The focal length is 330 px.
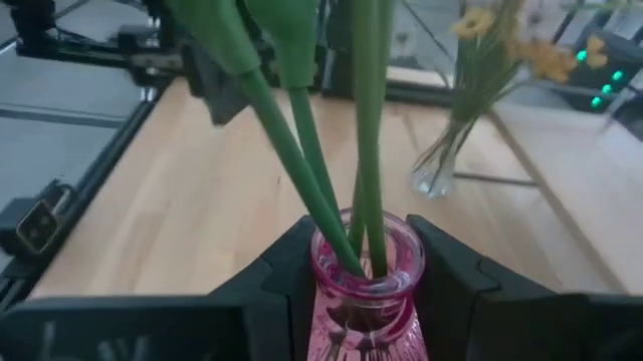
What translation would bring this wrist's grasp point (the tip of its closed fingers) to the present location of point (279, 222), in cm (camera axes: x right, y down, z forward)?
(-6.4, 3.7, 31.6)

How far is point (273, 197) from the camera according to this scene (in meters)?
0.455

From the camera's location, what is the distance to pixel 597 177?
35.4 centimetres

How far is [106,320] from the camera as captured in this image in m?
0.034

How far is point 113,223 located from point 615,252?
50.9 centimetres

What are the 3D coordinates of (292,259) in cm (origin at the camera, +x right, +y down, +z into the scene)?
(-0.6, 1.8, 7.2)

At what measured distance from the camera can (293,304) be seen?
0.210ft

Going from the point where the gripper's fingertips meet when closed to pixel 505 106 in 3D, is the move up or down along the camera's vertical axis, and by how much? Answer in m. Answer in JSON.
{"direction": "up", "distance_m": 0.119}

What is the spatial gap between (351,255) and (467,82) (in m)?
0.369

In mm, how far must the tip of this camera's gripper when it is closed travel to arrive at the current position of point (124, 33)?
283

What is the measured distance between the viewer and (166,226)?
39.3 cm

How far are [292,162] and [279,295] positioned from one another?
1.12 inches

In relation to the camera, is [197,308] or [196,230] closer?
[197,308]

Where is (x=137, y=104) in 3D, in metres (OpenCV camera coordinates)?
(-0.316, -0.129, 0.558)

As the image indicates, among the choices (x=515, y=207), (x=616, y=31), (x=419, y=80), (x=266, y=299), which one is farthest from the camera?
(x=616, y=31)

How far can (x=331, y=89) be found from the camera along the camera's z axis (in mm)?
689

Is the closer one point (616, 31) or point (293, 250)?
point (293, 250)

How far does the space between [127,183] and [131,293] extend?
0.166 metres

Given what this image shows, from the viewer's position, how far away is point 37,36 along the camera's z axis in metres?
0.606

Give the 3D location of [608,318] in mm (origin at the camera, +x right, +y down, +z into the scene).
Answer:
(30, 15, 34)

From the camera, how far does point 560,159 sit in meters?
0.369

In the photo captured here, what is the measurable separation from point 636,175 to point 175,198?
55.4cm

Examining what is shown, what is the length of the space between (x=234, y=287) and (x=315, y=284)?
0.125 ft

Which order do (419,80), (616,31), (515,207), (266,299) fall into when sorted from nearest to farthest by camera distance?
(266,299), (515,207), (419,80), (616,31)

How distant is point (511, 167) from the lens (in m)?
0.602

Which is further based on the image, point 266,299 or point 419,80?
point 419,80

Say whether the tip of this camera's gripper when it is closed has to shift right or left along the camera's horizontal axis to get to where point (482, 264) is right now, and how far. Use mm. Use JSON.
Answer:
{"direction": "right", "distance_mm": 24}
